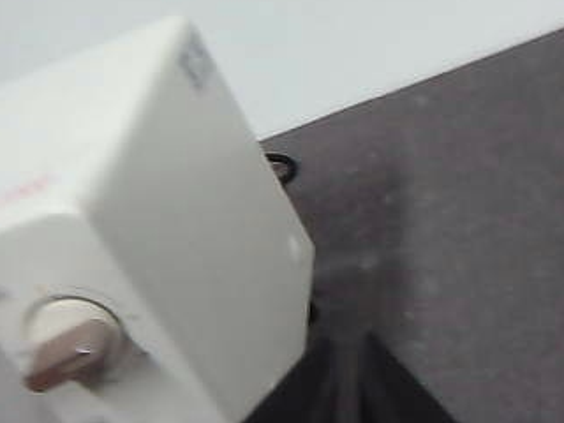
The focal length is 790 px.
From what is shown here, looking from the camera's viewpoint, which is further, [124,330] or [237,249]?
[237,249]

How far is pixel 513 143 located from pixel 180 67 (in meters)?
0.291

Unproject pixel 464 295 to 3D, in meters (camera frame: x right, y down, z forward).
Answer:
(0.109, 0.050, 0.469)

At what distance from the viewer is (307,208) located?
63.6cm

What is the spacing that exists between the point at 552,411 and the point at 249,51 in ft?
1.527

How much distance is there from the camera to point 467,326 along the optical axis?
445mm

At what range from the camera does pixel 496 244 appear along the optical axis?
0.494 meters

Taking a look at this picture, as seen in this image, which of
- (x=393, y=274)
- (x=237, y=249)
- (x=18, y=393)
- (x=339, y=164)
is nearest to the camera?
(x=18, y=393)

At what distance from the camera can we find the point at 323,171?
0.676 meters

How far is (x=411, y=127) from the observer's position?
2.199 feet

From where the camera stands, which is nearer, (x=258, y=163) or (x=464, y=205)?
(x=258, y=163)

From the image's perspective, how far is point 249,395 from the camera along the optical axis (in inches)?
13.98

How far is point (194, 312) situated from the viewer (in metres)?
0.329

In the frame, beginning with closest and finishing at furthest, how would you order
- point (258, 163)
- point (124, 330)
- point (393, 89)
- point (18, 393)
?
point (124, 330)
point (18, 393)
point (258, 163)
point (393, 89)

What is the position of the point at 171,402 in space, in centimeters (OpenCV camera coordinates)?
(-4.3, 7.6, 32.5)

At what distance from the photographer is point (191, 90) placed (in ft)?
1.296

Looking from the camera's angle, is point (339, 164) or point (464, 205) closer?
point (464, 205)

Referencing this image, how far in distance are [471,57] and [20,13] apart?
0.413m

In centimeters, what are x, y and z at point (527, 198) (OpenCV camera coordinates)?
(16.3, -0.9, 51.8)

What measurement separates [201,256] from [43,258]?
7.6 cm

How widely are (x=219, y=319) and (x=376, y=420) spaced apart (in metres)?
0.258

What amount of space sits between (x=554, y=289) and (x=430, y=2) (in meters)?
0.351

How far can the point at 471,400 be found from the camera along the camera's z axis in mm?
401
